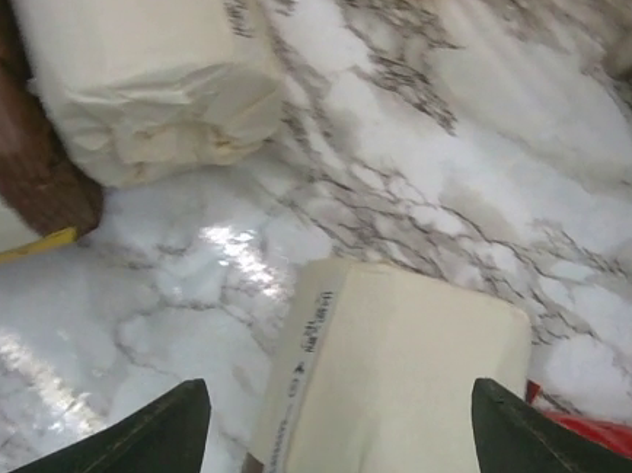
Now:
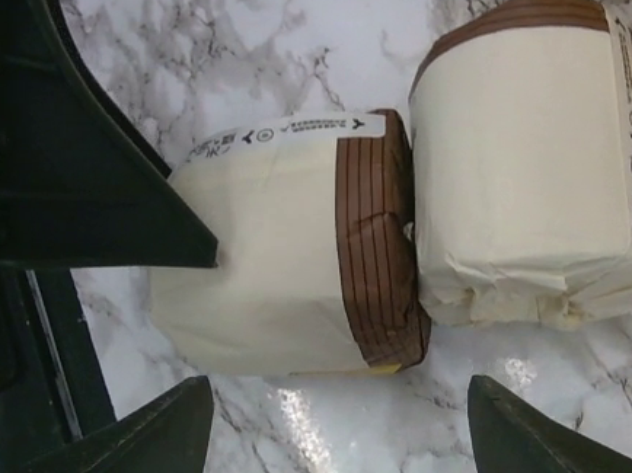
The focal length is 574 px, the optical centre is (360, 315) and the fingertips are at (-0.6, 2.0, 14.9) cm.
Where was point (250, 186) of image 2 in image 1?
out of view
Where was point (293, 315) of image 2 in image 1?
out of view
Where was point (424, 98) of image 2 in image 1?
out of view
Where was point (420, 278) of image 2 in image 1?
[57, 131]
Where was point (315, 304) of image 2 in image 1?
out of view
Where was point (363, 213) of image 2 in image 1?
out of view
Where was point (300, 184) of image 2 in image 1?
out of view
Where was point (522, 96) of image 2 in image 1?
out of view
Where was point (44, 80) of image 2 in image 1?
out of view
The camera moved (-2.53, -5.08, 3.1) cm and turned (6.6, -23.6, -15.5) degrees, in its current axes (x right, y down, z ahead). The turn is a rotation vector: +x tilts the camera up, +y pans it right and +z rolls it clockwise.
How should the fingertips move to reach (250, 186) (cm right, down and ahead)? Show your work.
Same point in image 1: out of view, so can't triangulate
Estimated depth ≈ 24.4 cm
Right of the camera = (x - centre x) × depth / focal length = (250 - 360) × 24.4 / 574 = -4.7 cm
Down from the camera = (y - centre y) × depth / focal length = (186 - 315) × 24.4 / 574 = -5.5 cm
From the fingertips = (right, down, depth) - fingertips = (-4.7, -5.5, 24.4) - (-0.6, 2.0, 14.9) = (-4.1, -7.5, 9.5) cm
Between the fingers? no
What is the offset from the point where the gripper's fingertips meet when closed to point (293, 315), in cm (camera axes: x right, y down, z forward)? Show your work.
Same point in image 1: out of view, so can't triangulate
Estimated depth ≈ 23.8 cm
Right of the camera = (x - centre x) × depth / focal length = (293 - 360) × 23.8 / 574 = -2.8 cm
Down from the camera = (y - centre y) × depth / focal length = (315 - 315) × 23.8 / 574 = 0.0 cm
From the fingertips = (right, down, depth) - fingertips = (-2.8, 0.0, 23.8) - (-0.6, 2.0, 14.9) = (-2.2, -2.0, 8.9) cm
Between the fingers? no
